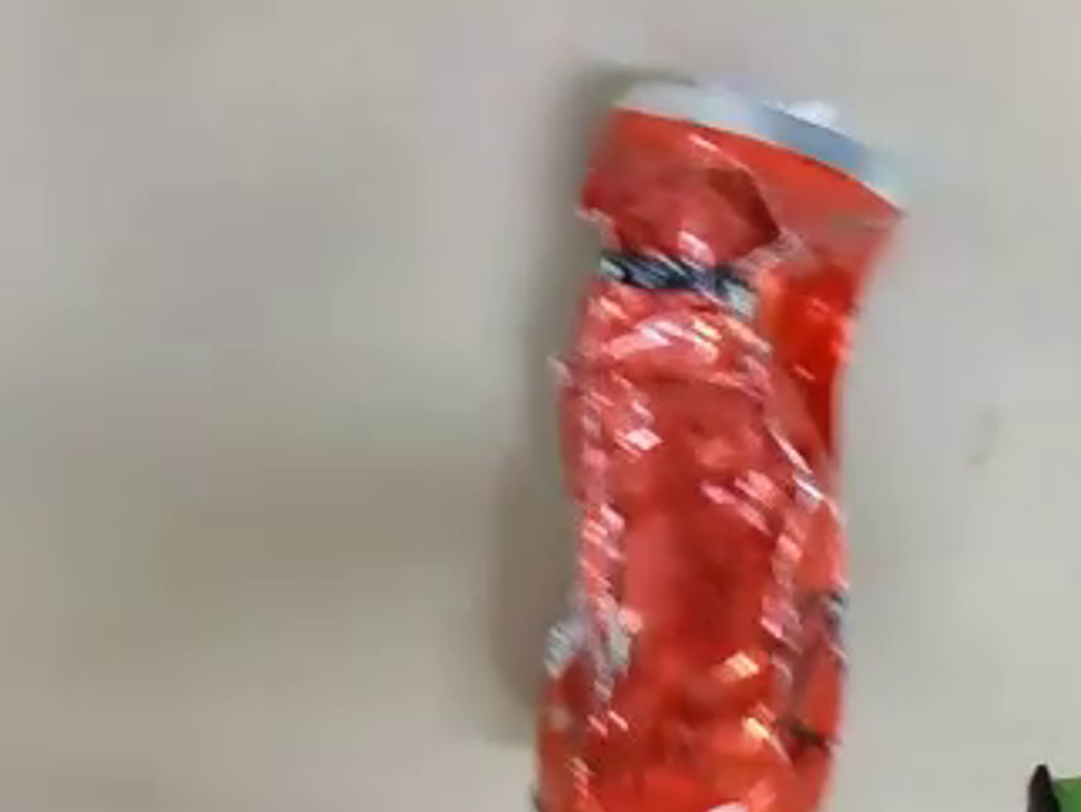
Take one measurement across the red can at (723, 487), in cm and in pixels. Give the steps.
Physical size ≈ 4.4 cm
Edges: (565, 469), (832, 501)
Size in the image = √((832 - 565)² + (501 - 469)²) = 269 px
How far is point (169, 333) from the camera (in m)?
0.196
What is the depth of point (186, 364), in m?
0.198
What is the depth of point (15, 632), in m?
0.201
